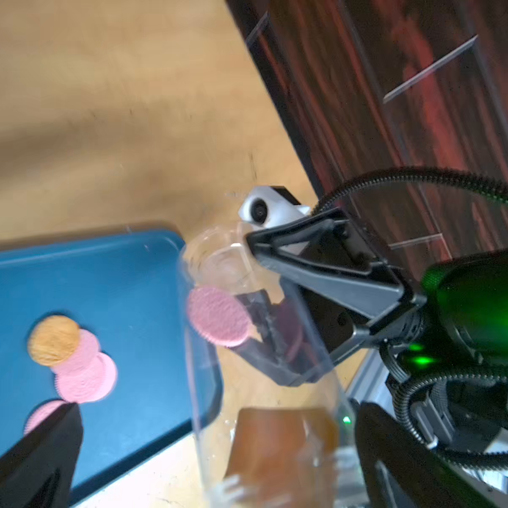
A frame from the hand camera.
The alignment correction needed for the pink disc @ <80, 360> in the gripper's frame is 0.127m left and 0.119m down.
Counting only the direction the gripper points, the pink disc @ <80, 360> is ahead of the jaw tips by 0.140m.
